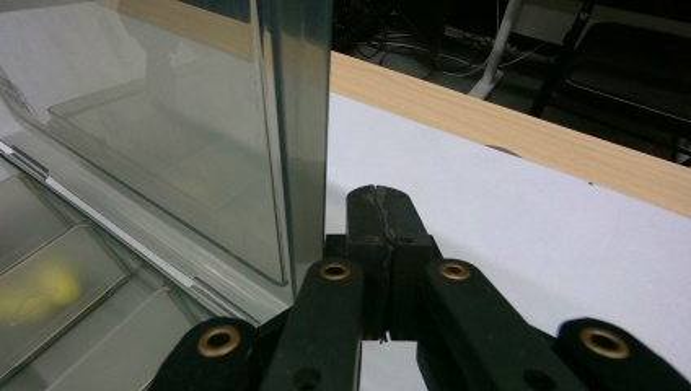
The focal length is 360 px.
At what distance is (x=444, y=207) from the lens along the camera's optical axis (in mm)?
204

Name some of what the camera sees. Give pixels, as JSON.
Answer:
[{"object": "lid", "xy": [162, 139]}]

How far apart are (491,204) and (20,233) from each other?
24.1 cm

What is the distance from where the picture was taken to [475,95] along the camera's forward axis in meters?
1.467

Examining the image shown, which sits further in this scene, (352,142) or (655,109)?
(655,109)

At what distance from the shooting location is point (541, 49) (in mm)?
1610

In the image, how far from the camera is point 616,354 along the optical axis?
5.3cm

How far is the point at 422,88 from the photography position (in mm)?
336

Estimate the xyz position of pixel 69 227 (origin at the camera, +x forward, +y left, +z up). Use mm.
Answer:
(182, 143, -17)

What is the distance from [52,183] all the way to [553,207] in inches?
10.06

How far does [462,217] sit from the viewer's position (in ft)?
0.654

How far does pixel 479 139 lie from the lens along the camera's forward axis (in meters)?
0.288

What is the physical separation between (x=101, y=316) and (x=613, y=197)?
279 mm

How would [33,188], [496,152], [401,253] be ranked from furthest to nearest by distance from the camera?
[496,152], [33,188], [401,253]

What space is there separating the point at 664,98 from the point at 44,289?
39.85 inches

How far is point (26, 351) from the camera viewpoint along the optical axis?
0.139m

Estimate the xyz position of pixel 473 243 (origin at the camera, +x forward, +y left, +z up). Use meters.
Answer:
(0.188, -0.068, -0.026)

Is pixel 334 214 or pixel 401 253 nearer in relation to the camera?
pixel 401 253
